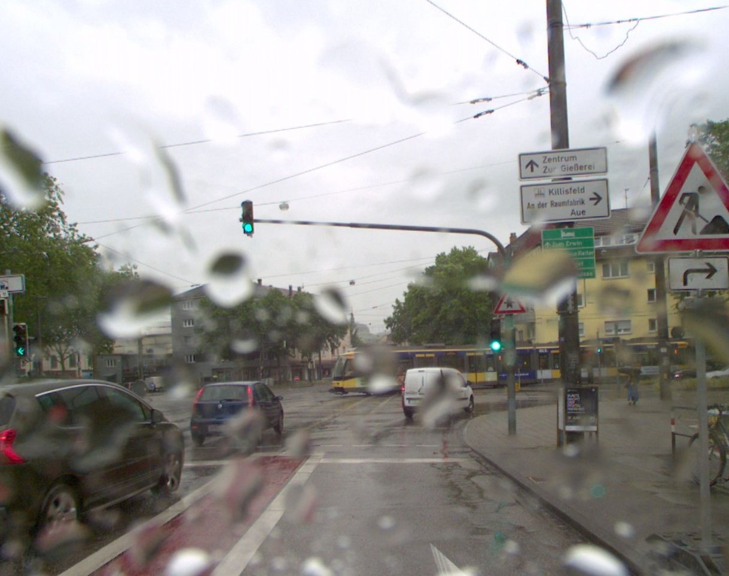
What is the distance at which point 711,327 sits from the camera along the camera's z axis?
5239cm

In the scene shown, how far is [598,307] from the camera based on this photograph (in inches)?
450

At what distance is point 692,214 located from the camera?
3.92 m

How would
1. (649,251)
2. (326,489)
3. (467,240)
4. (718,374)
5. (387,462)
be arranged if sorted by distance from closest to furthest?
(649,251)
(326,489)
(387,462)
(467,240)
(718,374)

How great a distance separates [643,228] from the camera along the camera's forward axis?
3.91m

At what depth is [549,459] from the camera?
9.59 meters

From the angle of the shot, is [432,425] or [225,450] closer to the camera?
[225,450]

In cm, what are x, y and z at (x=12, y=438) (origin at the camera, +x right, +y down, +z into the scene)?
(-284, 121, 462)

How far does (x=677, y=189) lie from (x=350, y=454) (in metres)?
8.21

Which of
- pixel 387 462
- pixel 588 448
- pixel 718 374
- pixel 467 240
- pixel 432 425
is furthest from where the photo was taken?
pixel 718 374

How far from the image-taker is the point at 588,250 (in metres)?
11.5

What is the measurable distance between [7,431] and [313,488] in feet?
13.1

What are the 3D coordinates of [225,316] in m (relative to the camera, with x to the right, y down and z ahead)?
(-18.12, 3.96, 77.02)

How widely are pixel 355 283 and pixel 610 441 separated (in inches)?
1602

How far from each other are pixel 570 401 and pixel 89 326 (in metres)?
77.5

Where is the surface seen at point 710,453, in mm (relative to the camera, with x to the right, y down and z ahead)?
(4475, 2107, 7161)

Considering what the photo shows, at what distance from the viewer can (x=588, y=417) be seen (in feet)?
36.7

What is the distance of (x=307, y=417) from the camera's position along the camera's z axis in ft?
68.2

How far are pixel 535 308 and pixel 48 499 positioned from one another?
30.9 ft

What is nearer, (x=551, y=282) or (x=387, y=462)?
(x=387, y=462)

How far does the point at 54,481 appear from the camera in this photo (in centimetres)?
495

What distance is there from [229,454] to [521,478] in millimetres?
7225

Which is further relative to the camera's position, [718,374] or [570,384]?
[718,374]
